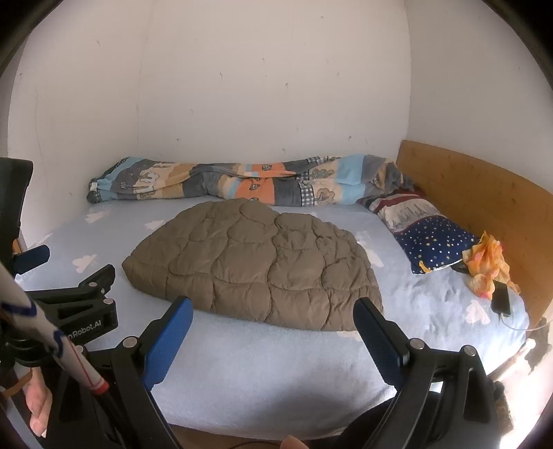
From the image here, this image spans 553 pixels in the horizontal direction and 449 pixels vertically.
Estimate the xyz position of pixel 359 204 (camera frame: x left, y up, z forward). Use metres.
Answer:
(-0.458, 0.184, 1.050)

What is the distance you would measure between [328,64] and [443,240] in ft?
4.09

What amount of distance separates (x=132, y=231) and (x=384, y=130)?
5.212 feet

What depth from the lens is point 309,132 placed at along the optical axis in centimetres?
124.6

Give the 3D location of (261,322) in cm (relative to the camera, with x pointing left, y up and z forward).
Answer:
(2.2, -15.4, 37.2)

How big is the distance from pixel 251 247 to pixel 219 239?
0.07 metres

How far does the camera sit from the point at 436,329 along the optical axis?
13.42 inches

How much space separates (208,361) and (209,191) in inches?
32.72

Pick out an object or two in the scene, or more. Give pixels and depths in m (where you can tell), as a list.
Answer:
- wooden headboard (484, 207)
- phone (501, 301)
- orange cloth (487, 266)
- starry blue pillow (432, 242): 0.582 m

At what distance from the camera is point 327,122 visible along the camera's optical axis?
120.8cm

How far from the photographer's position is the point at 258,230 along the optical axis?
47.0 cm

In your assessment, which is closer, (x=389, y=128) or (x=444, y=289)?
(x=444, y=289)

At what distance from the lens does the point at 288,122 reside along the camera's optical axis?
1.22 metres

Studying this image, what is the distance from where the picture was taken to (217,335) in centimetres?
33.9

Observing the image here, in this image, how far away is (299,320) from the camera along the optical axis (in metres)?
0.34

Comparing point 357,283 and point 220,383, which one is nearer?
point 220,383

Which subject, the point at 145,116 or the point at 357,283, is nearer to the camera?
the point at 357,283

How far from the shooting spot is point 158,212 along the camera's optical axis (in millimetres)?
808
